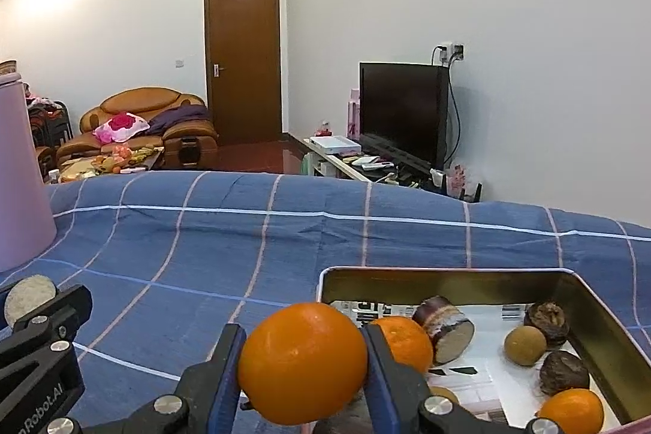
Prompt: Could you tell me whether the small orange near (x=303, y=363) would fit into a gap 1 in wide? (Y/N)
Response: N.

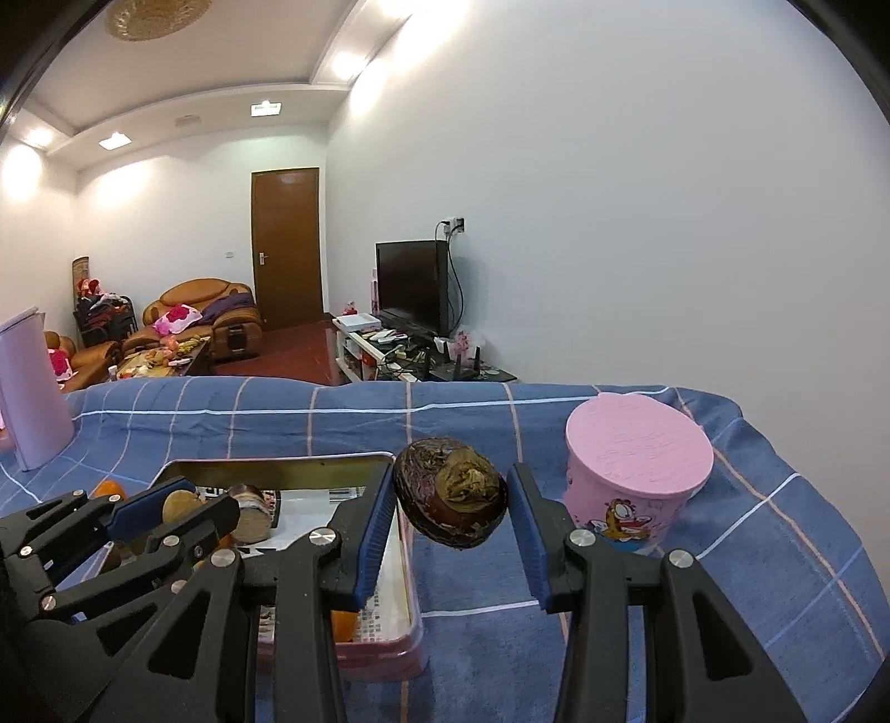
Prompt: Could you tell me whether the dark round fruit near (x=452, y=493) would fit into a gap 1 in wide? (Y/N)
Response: N.

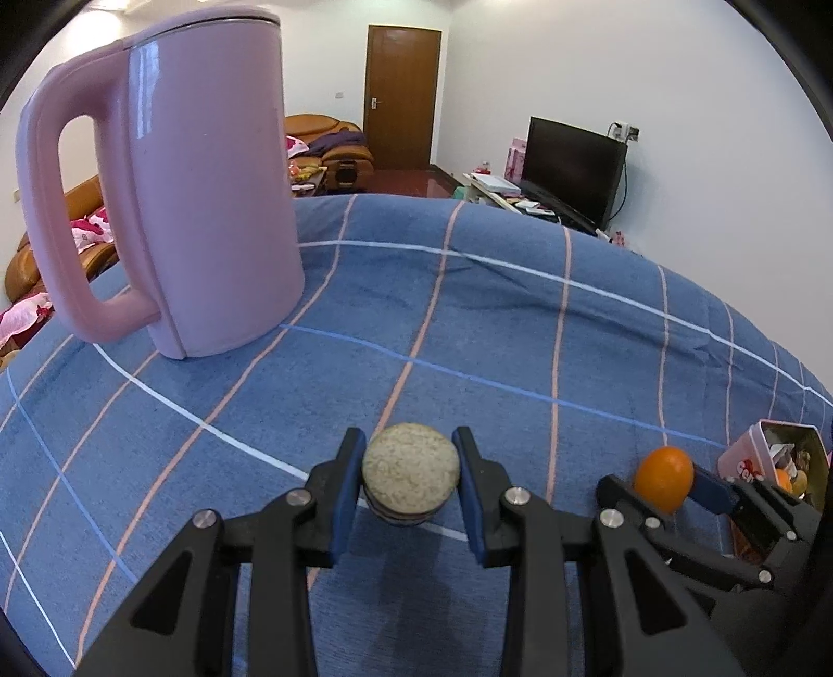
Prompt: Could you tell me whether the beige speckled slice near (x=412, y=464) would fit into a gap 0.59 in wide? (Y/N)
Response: N.

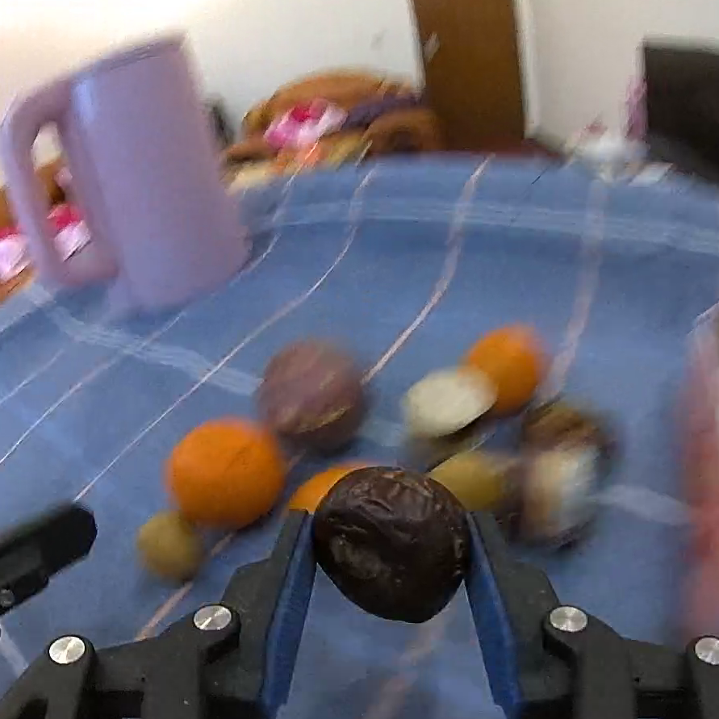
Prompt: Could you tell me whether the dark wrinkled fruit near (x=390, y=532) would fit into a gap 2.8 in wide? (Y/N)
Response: Y.

